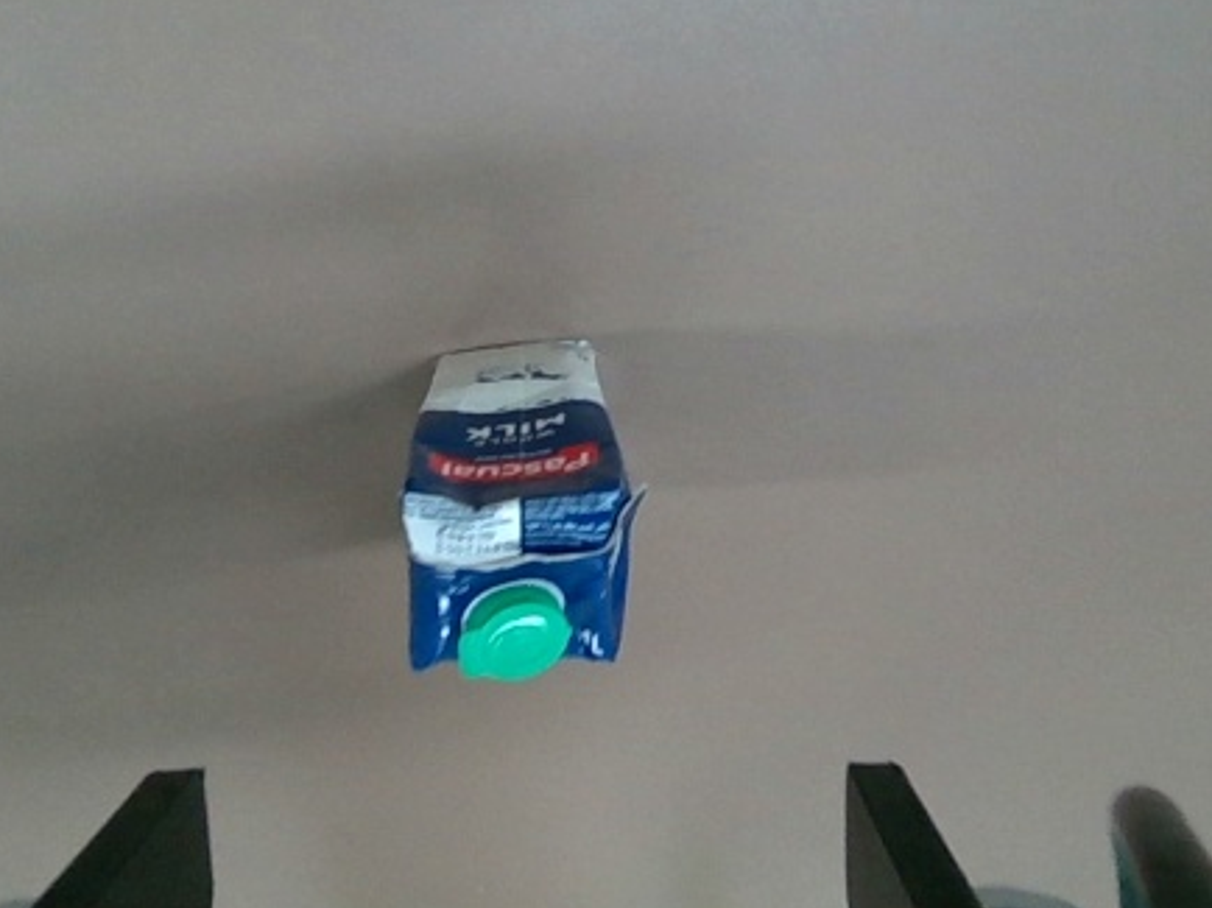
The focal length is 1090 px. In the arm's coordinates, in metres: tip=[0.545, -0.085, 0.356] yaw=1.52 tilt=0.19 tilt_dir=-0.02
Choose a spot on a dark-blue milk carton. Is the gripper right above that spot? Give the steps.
Dark-blue milk carton: pixel (520, 504)
Where the gripper would land: (562, 288)
Gap right in the picture ≈ -0.010 m
Gap up in the picture ≈ -0.023 m
Picture right, in the arm's axes = (cos(yaw), sin(yaw)) = (cos(1.52), sin(1.52)) = (0.051, 0.999)
Picture up, in the arm's axes = (-sin(yaw), cos(yaw)) = (-0.999, 0.051)
Move = gap right × picture right + gap up × picture up = -0.010 × (0.051, 0.999) + (-0.023) × (-0.999, 0.051) = (0.022, -0.011) m
Goal = tip + move = (0.545, -0.085) + (0.022, -0.011) = (0.567, -0.096) m
Distance to move = √(0.022² + (-0.011)²) = 0.025 m
Lined up (within 0.02 m)? 0.025 ≥ 0.02, so no
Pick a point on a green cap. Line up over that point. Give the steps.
Green cap: pixel (515, 624)
Where the gripper would land: (562, 288)
Gap right in the picture ≈ -0.013 m
Gap up in the picture ≈ -0.060 m
Picture right, in the arm's axes = (cos(yaw), sin(yaw)) = (cos(1.52), sin(1.52)) = (0.051, 0.999)
Picture up, in the arm's axes = (-sin(yaw), cos(yaw)) = (-0.999, 0.051)
Move = gap right × picture right + gap up × picture up = -0.013 × (0.051, 0.999) + (-0.060) × (-0.999, 0.051) = (0.059, -0.016) m
Goal = tip + move = (0.545, -0.085) + (0.059, -0.016) = (0.604, -0.101) m
Distance to move = √(0.059² + (-0.016)²) = 0.061 m
Lined up before the move (within 0.02 m)? 0.061 ≥ 0.02, so no
